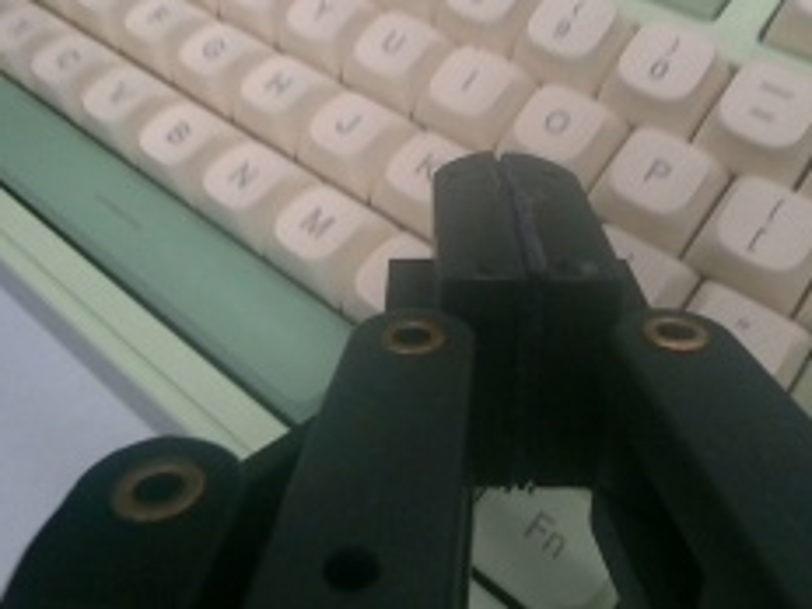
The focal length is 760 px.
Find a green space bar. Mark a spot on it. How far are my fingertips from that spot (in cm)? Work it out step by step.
Where the fingertips would meet: pixel (503, 282), depth ≈ 11.2 cm
Green space bar: pixel (229, 302), depth ≈ 12.3 cm
Ahead = object depth - fingertip depth = 12.3 - 11.2 = 1.1 cm
Right of the fingertips ≈ -4.3 cm
Down from the fingertips ≈ 0.4 cm
Straight-line distance = √(ahead² + right² + down²) = √(1.1² + (-4.3)² + 0.4²) = 4.5 cm
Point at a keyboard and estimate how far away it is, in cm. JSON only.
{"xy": [229, 5], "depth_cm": 15.9}
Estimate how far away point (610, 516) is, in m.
0.074
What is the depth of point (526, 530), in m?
0.096
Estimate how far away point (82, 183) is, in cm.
14.1
